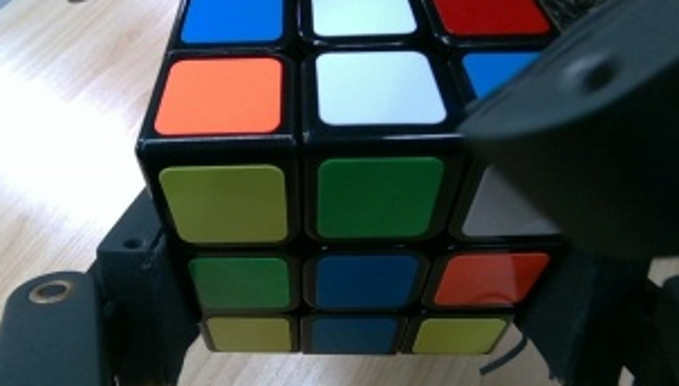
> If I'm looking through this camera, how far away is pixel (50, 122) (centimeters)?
27.0cm from the camera.
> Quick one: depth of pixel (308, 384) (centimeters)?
About 15.0cm.
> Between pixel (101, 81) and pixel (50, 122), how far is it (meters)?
Around 0.038m, point to point.
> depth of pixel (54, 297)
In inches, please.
Somewhere near 2.6in.
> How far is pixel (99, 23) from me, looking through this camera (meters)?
I'd estimate 0.330m.
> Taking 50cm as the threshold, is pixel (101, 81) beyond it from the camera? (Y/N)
N
